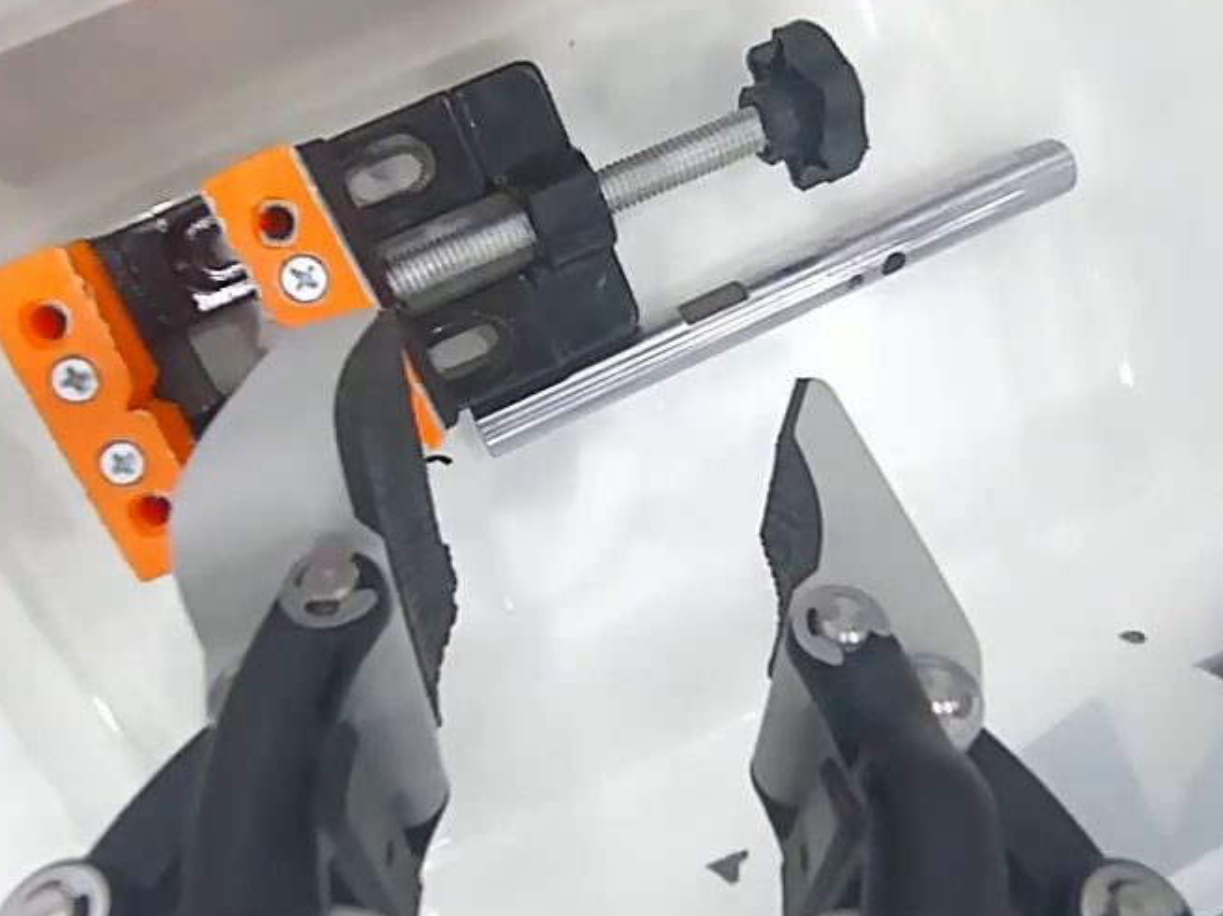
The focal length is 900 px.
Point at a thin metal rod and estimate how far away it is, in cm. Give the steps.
Pixel: (786, 277)
Endpoints: (484, 431), (1072, 157)
Apparent size = √((1072 - 484)² + (431 - 157)²) = 649 px
Real size ≈ 15.4 cm
Depth = focal length × real size / apparent size = 900 × 15.4 / 649 = 21.4 cm
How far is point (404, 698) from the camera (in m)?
0.086
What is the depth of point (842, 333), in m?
0.219
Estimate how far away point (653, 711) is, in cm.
23.0
